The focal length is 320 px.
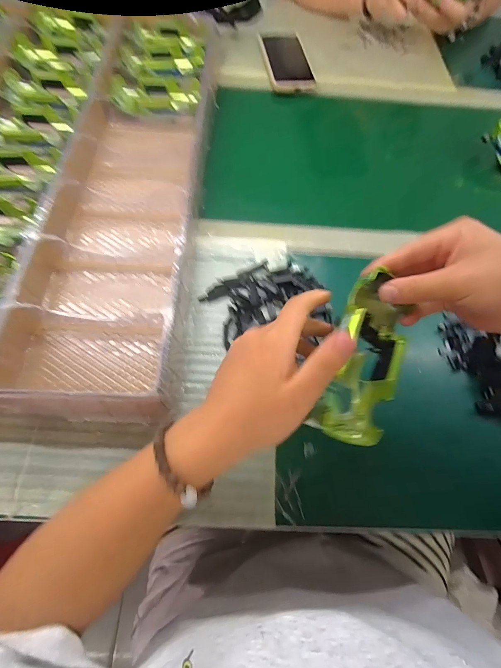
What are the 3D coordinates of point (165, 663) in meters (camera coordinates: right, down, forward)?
(-0.053, 0.204, 0.197)

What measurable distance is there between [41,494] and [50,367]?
0.113 meters

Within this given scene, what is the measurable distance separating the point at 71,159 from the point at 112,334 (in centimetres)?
22.2

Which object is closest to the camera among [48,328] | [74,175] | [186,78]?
[48,328]

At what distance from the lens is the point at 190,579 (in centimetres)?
36.7

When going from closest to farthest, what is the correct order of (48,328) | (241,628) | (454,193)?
(241,628), (48,328), (454,193)

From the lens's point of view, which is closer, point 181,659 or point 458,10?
point 181,659

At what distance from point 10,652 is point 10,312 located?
0.789 ft

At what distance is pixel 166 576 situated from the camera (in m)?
0.407

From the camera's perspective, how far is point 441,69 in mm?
581

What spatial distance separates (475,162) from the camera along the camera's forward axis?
1.677 feet

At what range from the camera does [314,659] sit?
195 millimetres

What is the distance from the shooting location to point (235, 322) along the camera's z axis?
0.348m

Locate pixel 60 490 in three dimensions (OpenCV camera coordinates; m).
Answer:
(-0.167, 0.137, 0.278)

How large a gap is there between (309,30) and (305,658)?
34.24 inches

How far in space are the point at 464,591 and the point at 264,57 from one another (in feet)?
3.258

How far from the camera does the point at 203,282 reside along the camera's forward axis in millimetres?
365

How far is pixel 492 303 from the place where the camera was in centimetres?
21.8

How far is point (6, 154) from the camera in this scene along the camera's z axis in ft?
1.267

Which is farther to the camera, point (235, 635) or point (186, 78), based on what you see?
point (186, 78)

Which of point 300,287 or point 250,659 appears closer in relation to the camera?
point 250,659

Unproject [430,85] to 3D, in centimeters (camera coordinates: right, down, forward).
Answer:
(32.2, -44.6, 56.9)

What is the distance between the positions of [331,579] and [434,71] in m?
0.822
